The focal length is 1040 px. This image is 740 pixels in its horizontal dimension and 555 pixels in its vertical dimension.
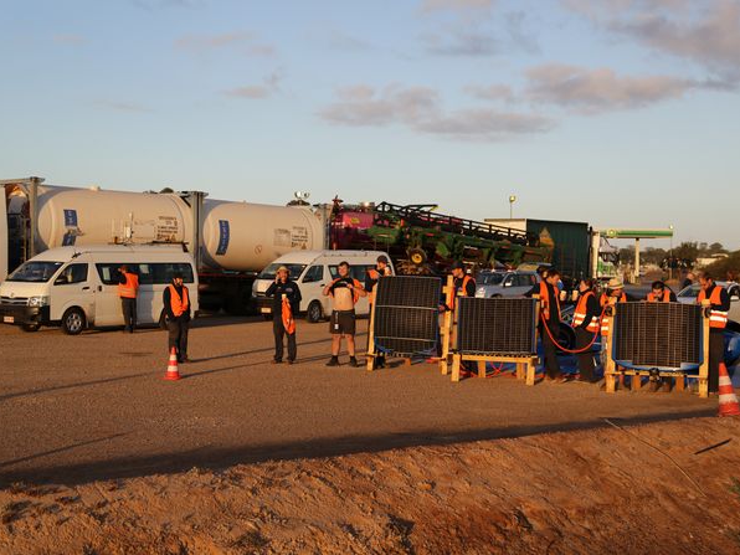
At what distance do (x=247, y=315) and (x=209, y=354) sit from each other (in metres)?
11.7

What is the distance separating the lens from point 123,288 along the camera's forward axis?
80.2 ft

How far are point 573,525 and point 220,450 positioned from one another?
11.6 ft

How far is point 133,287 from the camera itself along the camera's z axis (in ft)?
80.4

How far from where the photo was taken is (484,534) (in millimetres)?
8719

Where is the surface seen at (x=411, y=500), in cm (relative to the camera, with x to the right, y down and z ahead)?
(35, 189, 875)

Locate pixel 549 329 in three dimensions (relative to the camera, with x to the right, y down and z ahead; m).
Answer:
(2.94, 0.85, 16.98)

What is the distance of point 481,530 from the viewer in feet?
28.7

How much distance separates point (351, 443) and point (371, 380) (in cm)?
564

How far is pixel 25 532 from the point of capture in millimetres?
6836

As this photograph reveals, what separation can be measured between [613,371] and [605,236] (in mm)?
40848

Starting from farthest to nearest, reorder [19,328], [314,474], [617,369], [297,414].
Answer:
[19,328]
[617,369]
[297,414]
[314,474]

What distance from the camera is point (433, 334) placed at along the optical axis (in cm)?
1734

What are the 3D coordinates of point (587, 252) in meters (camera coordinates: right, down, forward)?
(10.89, -1.24, 51.84)

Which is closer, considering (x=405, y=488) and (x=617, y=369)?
(x=405, y=488)

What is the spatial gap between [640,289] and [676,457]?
4097 cm

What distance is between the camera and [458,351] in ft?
55.6

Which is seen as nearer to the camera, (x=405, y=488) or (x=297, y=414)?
(x=405, y=488)

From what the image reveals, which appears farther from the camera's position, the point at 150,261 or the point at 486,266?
the point at 486,266

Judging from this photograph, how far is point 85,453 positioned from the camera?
33.1 feet

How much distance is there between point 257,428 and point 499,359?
609 cm

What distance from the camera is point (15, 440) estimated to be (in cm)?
1068

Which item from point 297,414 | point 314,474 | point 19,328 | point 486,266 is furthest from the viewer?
point 486,266
